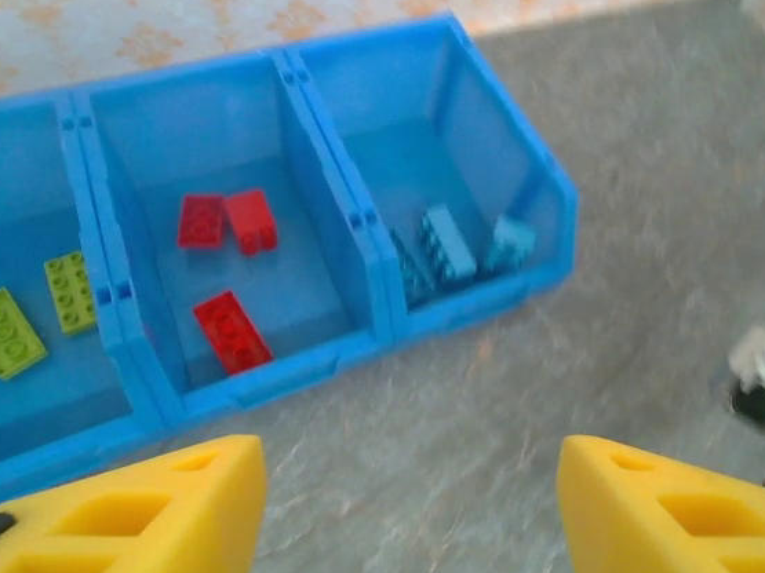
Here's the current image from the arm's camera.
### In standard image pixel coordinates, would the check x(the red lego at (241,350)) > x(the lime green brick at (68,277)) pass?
yes

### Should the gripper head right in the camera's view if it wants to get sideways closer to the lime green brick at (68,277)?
no

